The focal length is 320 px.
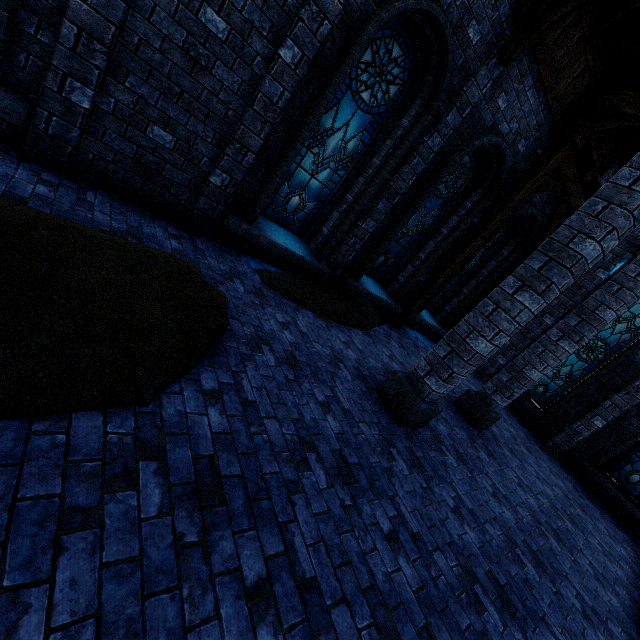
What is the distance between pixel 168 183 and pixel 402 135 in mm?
4107

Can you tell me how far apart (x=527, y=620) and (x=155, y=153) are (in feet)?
23.3

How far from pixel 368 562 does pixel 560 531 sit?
5.12 metres

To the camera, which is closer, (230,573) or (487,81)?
(230,573)

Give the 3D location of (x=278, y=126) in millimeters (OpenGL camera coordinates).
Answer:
(-638, 2974, -4918)

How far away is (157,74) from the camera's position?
3.97 metres

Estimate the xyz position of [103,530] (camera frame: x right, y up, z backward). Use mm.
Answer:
(-1146, -1115, -1694)

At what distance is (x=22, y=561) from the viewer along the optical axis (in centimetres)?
144

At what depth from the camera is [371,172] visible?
6.04 metres

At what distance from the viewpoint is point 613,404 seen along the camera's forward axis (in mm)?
8938

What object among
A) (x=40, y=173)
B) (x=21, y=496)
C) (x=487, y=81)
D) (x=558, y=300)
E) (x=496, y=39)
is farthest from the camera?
(x=558, y=300)

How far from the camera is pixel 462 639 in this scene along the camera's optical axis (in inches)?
102

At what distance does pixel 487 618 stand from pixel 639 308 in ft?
34.9

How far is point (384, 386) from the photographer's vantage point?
5027 millimetres

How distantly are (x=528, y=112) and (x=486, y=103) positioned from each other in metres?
1.30

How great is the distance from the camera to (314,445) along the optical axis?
3248mm

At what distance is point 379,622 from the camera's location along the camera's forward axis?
2.27 m

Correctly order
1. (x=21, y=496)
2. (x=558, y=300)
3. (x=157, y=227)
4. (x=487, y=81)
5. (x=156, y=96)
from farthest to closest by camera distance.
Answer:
(x=558, y=300), (x=487, y=81), (x=157, y=227), (x=156, y=96), (x=21, y=496)

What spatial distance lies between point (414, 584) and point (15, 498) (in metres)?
2.91

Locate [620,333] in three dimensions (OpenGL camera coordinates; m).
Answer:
(8.99, -0.40, -9.58)

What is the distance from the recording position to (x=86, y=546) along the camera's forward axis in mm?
1605

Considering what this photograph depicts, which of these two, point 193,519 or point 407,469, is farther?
point 407,469

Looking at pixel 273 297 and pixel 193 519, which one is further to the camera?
pixel 273 297
